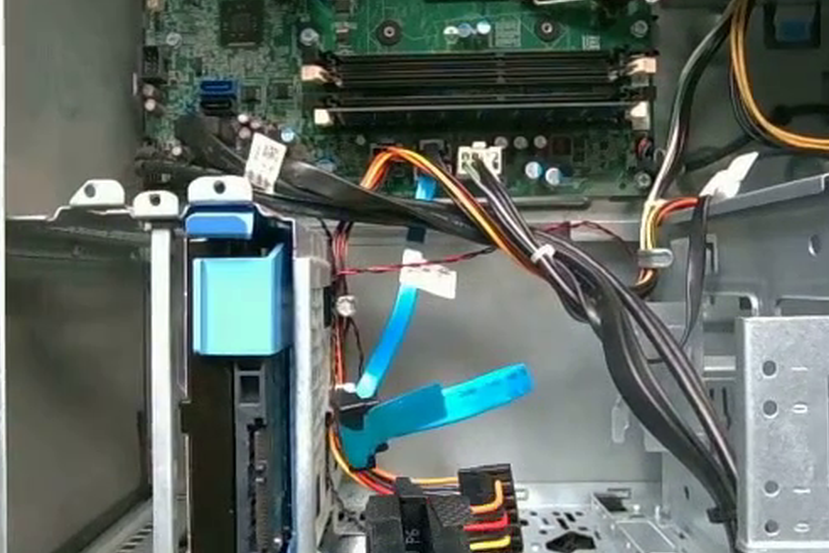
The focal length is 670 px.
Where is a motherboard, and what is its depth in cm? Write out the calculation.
Position in the image: (339, 7)
Edges: (145, 28), (651, 28)
Size in the image = 651 − 145 = 506 px
Actual size ≈ 24.2 cm
Distance from the camera = focal length × actual size ÷ size in the image = 670 × 24.2 ÷ 506 = 32.0 cm
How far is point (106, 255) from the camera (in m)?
0.292
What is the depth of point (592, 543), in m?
0.280
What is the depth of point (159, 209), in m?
0.181
